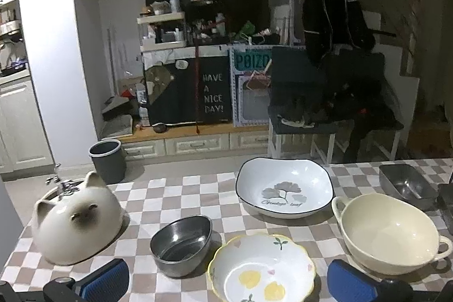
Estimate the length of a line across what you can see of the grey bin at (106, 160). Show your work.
Physical size ~ 23.8 cm
Opposite edges: (94, 168), (125, 155)
Size in the image = sqrt((125 - 94)**2 + (168 - 155)**2) = 34 px
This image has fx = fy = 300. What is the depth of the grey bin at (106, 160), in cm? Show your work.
Distance = focal length * physical size / size in the image = 300 * 23.8 / 34 = 210.0 cm
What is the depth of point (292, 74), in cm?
191.4
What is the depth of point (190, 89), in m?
2.080
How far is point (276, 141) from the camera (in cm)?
190.8
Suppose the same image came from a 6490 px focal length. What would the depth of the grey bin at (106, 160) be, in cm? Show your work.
Distance = focal length * physical size / size in the image = 6490 * 23.8 / 34 = 4543.0 cm
